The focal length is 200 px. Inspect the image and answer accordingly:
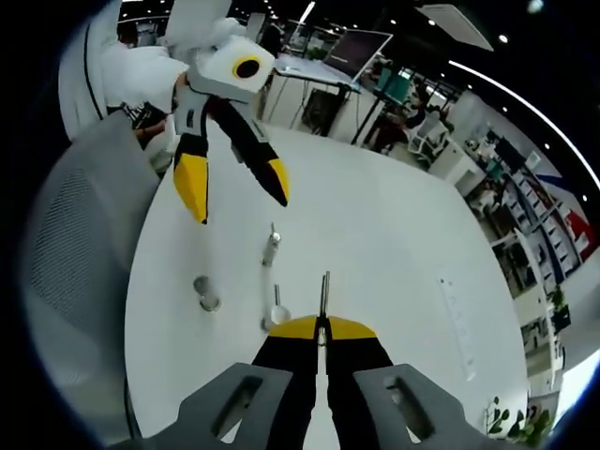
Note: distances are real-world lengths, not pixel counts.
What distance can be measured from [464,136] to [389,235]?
5.429 m

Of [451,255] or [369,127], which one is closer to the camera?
[451,255]

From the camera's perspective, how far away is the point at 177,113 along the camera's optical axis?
0.359 ft

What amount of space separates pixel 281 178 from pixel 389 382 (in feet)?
0.594

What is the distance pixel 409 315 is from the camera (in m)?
0.295

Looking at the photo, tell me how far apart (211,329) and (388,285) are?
0.283 m

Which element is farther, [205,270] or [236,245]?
[236,245]

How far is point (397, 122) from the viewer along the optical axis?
194.1 centimetres

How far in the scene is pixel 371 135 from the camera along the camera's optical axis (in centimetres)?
214.1

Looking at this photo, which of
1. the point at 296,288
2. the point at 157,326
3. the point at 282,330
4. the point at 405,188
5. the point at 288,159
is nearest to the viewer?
the point at 282,330

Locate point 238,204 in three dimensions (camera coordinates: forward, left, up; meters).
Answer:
(0.310, 0.123, 0.039)

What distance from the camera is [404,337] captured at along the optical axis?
26.6 cm

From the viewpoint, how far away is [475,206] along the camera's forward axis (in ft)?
9.277

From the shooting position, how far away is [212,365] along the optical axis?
6.44 inches

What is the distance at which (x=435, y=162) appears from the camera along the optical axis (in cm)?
279.0

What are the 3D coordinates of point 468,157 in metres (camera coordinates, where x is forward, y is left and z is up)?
(2.332, -2.517, 1.164)

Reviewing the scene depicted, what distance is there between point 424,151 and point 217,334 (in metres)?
3.528
